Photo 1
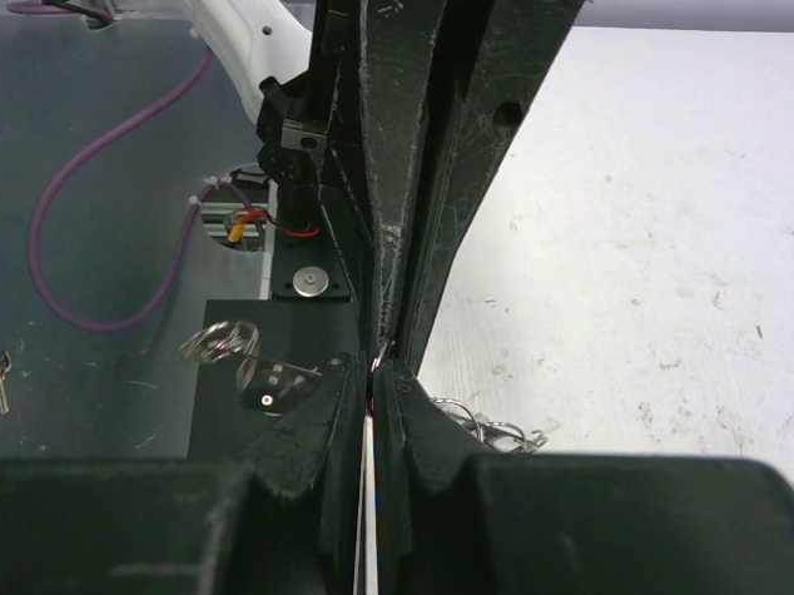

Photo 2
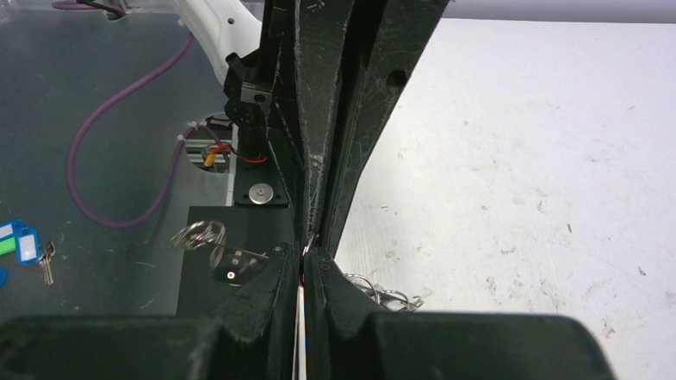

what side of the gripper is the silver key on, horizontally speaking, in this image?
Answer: left
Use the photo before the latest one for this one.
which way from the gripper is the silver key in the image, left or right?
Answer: left
